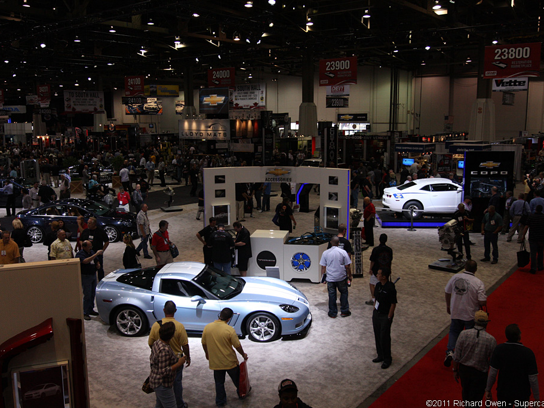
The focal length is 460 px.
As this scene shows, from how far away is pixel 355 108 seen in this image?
146 ft

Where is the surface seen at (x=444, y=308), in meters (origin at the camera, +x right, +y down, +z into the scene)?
(3.31, 2.01, 8.99)

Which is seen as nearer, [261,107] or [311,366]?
[311,366]

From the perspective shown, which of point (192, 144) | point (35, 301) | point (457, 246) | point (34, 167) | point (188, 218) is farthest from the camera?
point (192, 144)

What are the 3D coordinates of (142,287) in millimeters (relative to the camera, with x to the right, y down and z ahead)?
(-2152, 1377, 7678)

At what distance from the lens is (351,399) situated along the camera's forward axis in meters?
5.94

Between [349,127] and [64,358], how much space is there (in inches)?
1617

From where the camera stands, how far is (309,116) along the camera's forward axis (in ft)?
102

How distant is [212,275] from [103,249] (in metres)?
2.56

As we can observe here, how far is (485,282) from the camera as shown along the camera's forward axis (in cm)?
1044

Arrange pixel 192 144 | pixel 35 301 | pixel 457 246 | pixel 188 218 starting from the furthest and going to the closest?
1. pixel 192 144
2. pixel 188 218
3. pixel 457 246
4. pixel 35 301

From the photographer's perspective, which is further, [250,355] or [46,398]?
[250,355]

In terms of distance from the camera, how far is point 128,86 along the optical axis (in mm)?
27510

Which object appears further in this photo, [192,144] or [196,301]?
[192,144]

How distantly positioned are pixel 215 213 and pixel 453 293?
26.6 ft

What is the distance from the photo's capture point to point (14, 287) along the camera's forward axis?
385 cm

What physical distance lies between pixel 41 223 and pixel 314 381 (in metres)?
10.3

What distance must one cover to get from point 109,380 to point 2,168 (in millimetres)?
25584

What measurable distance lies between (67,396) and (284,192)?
44.6 ft

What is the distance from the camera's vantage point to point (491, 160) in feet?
48.4

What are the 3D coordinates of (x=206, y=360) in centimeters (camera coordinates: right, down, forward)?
(-99, 237, 703)

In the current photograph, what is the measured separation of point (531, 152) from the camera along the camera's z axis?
1108 inches

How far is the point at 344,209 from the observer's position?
12.0m
